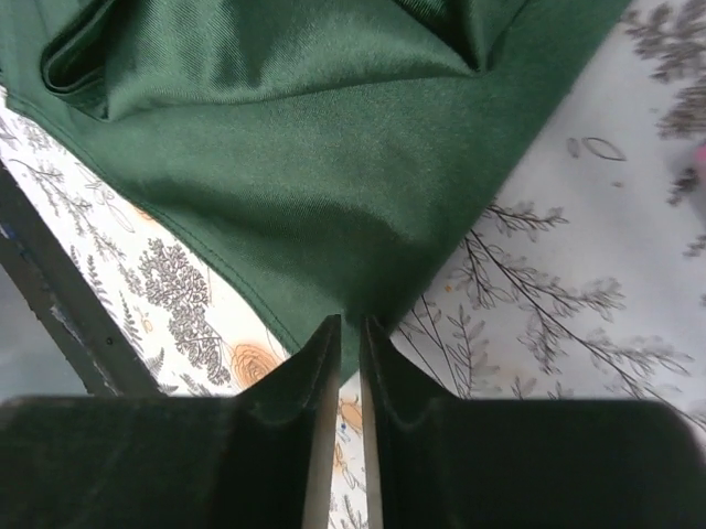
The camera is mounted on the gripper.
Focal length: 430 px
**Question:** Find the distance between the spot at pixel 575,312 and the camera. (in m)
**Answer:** I'd estimate 0.116 m.

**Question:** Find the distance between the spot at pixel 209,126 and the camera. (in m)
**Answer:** I'd estimate 0.158 m.

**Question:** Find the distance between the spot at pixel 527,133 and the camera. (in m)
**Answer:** I'd estimate 0.103 m.

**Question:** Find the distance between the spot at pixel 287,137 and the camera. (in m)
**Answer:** I'd estimate 0.141 m.

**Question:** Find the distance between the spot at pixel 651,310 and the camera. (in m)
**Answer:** I'd estimate 0.105 m.

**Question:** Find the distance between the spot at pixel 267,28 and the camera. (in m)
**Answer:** I'd estimate 0.120 m.

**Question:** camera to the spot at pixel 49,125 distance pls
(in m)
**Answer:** Maybe 0.218 m.

